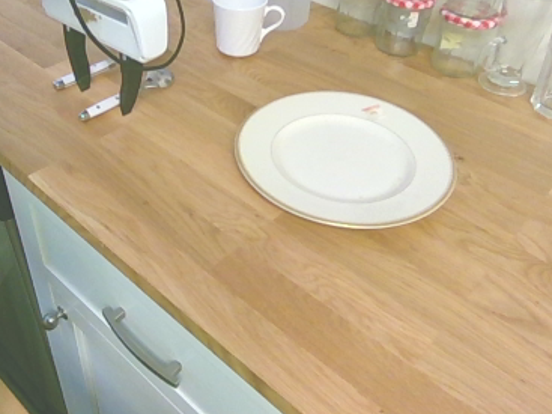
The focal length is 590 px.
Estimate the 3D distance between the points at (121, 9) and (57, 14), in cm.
12.8
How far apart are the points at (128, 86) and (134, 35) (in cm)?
8.7
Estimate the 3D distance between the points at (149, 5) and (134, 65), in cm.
9.3
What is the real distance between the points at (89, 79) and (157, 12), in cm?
19.4
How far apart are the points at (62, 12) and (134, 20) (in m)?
0.147
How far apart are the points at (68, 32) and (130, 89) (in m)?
0.117
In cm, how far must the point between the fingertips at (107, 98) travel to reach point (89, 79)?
4.2
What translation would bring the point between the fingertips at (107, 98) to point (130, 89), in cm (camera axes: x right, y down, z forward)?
3.7, -0.6, -5.4
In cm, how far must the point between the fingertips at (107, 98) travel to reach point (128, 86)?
7.1
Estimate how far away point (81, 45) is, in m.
0.778
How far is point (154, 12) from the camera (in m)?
0.656
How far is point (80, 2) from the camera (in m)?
0.712
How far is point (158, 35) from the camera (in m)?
0.672
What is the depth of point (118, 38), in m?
0.691
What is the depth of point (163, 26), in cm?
67.3
